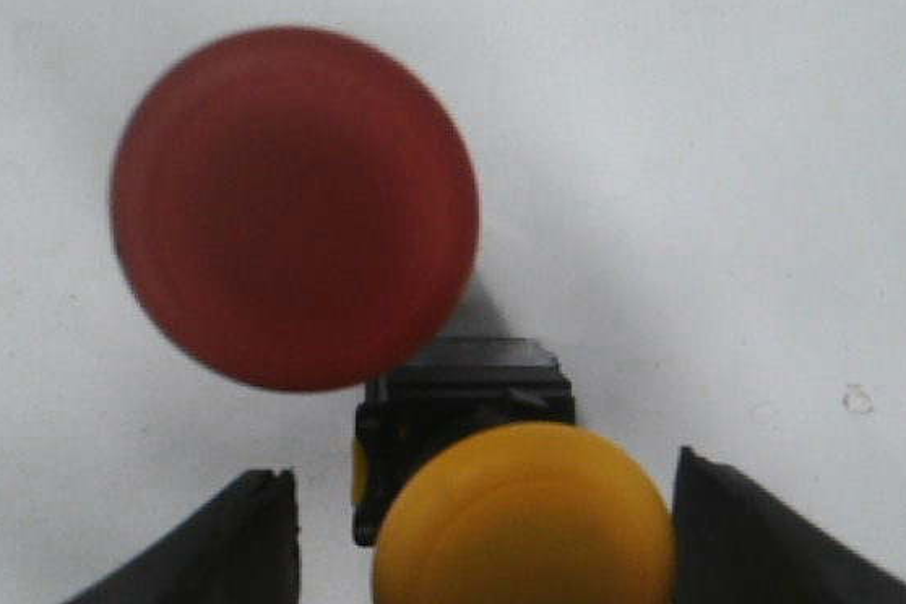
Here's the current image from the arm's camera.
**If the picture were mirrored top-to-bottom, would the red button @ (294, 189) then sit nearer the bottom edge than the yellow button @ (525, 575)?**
Yes.

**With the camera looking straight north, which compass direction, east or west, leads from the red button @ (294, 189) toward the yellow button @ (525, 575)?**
East.

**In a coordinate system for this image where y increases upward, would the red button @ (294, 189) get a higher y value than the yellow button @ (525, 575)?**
Yes.

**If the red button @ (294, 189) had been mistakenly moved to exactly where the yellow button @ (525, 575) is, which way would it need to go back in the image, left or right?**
Left.

